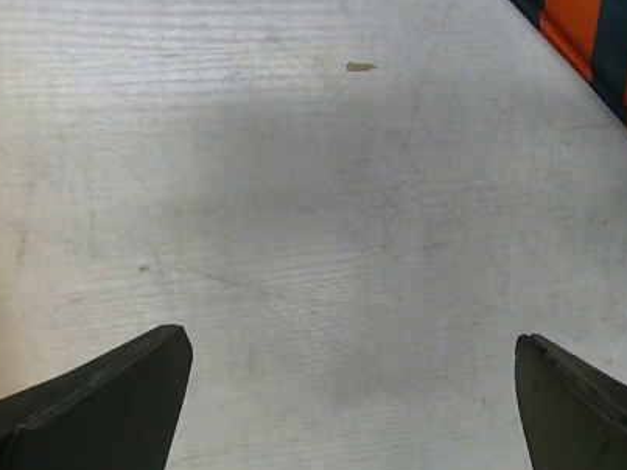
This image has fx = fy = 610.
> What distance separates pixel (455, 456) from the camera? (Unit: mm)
301
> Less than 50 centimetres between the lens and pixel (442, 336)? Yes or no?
yes
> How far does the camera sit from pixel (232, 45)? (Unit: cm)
25.1
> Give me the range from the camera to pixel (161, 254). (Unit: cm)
26.5
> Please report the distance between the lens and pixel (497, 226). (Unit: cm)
27.9
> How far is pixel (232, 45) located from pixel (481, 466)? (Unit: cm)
23.4
